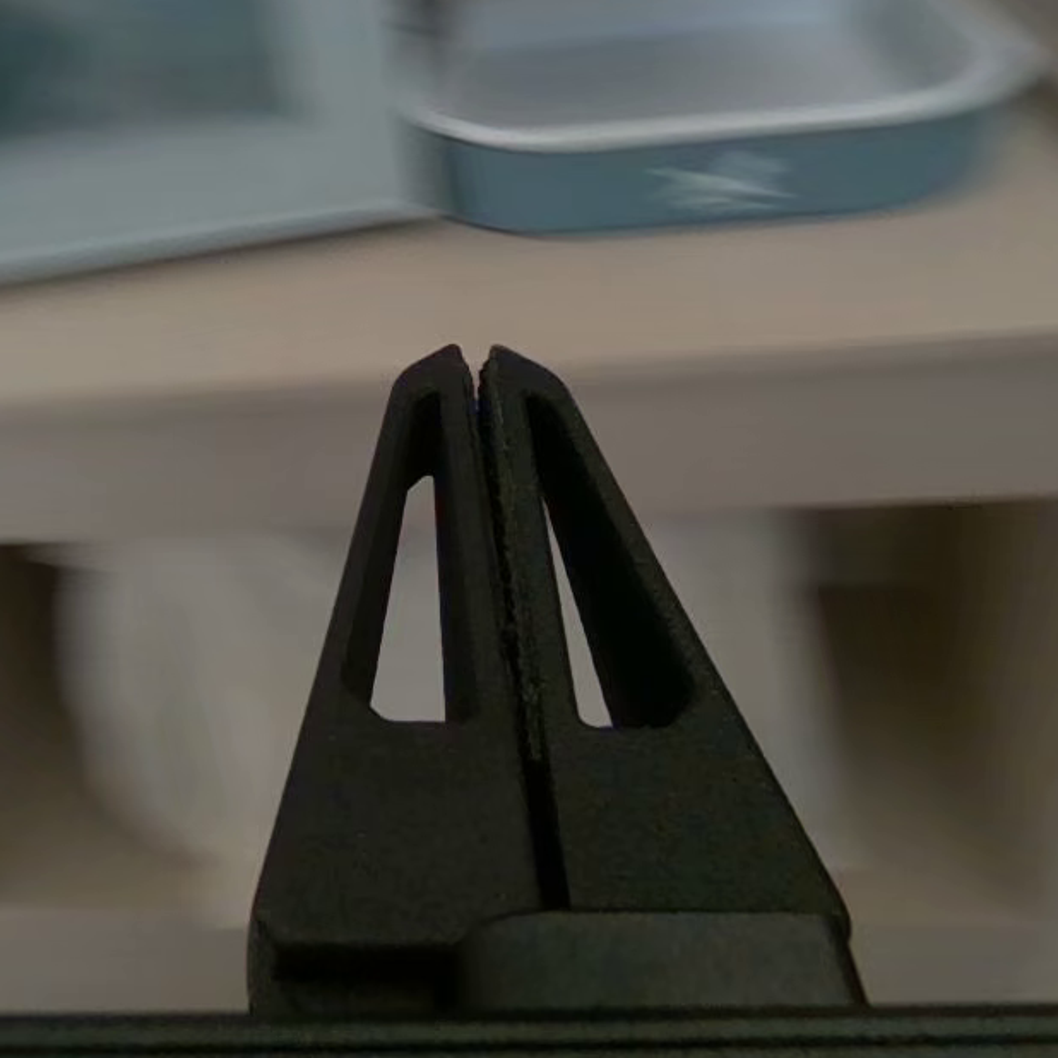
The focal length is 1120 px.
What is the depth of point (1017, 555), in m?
0.763
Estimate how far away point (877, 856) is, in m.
0.833
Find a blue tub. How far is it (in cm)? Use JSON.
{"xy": [689, 79], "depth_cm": 78.1}
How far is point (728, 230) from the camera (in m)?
0.613
